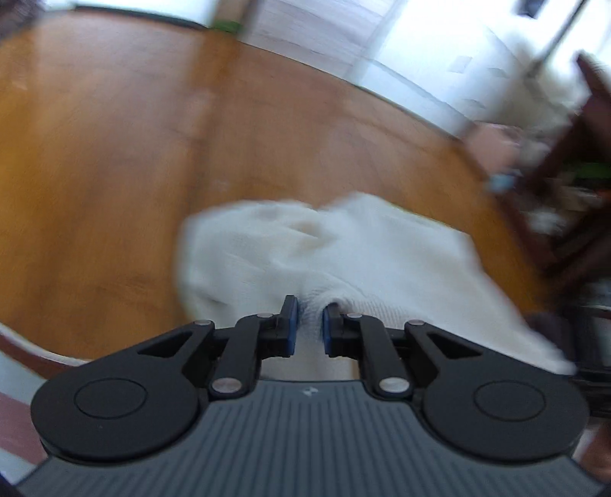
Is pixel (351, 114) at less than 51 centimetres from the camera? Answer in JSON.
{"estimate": false}
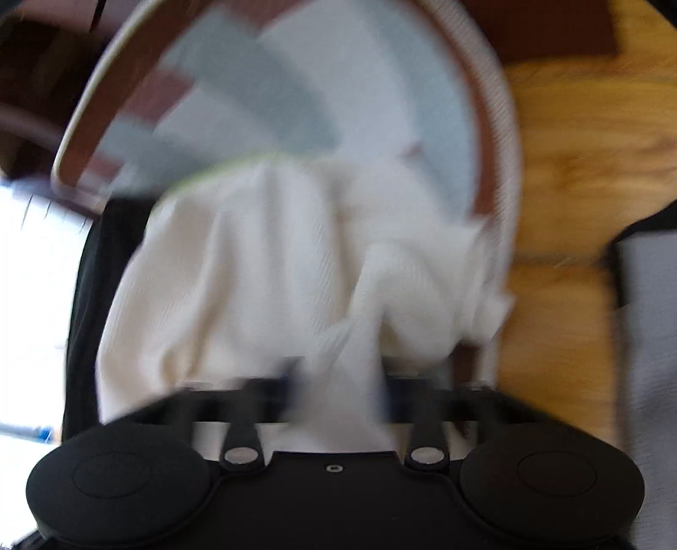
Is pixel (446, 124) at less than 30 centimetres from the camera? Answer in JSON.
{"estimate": true}
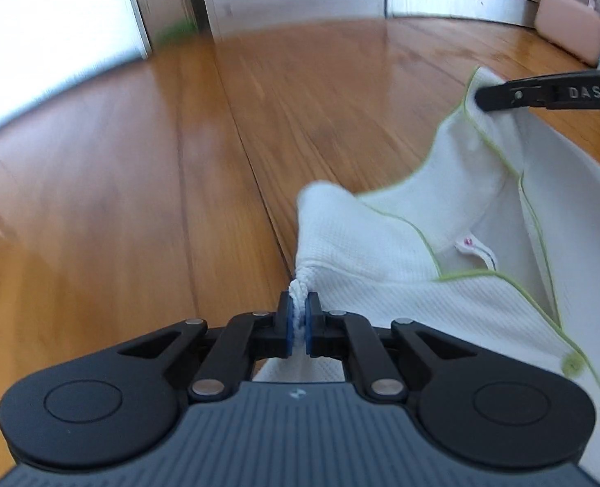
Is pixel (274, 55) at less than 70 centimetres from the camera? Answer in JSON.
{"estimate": true}
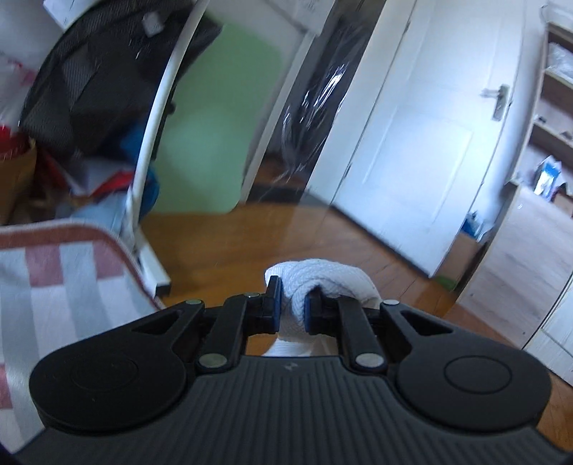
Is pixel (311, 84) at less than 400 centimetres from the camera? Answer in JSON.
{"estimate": true}
